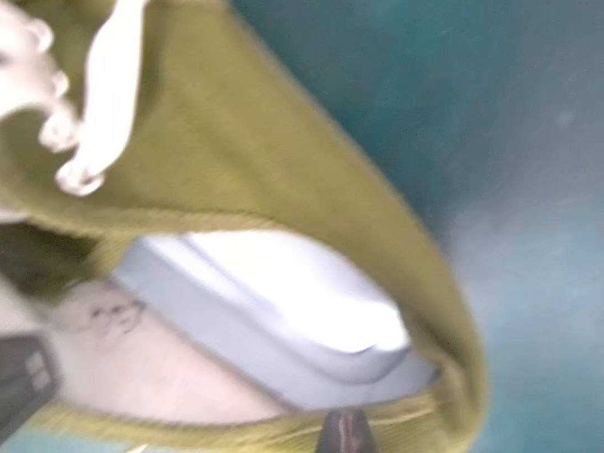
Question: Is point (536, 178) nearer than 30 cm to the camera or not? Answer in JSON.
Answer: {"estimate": true}

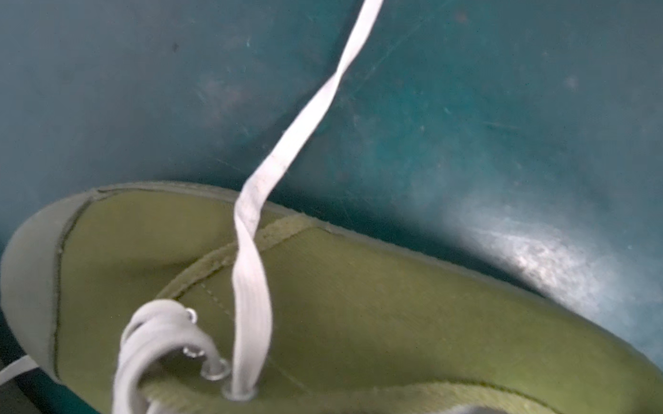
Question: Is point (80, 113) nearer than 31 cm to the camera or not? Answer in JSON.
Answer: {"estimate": true}

